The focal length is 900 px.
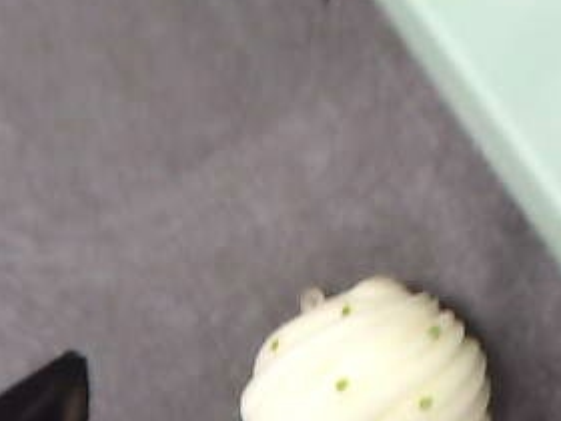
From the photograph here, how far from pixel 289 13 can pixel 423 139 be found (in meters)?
0.055

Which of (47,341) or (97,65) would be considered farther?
(97,65)

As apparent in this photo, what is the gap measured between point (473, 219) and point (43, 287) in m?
0.116

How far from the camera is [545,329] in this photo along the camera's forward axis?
8.97 inches

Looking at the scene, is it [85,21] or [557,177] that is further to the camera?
[85,21]

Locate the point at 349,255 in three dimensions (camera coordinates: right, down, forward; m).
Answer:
(0.018, 0.012, 0.239)

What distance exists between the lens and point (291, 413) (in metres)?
0.199

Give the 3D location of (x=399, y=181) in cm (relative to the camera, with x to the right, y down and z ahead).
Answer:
(3.2, -0.8, 24.3)

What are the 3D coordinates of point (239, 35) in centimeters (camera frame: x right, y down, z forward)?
(-1.2, -5.1, 26.1)

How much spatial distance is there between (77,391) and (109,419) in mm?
116

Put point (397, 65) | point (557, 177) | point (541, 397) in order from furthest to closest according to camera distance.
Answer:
1. point (397, 65)
2. point (541, 397)
3. point (557, 177)

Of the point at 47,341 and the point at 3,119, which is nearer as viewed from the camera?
the point at 47,341

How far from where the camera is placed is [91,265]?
24.5 cm

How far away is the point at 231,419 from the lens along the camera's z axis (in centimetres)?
22.9

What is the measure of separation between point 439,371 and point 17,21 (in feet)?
0.530

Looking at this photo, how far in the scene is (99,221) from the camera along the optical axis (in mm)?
249

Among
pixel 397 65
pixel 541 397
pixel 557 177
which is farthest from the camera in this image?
pixel 397 65

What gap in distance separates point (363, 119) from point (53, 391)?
0.154 meters

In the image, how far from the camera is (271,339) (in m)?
0.213

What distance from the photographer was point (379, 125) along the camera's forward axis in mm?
248

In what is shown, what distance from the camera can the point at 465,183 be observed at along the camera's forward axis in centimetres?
24.0

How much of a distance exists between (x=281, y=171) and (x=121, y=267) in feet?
0.164

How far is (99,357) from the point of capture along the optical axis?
237mm
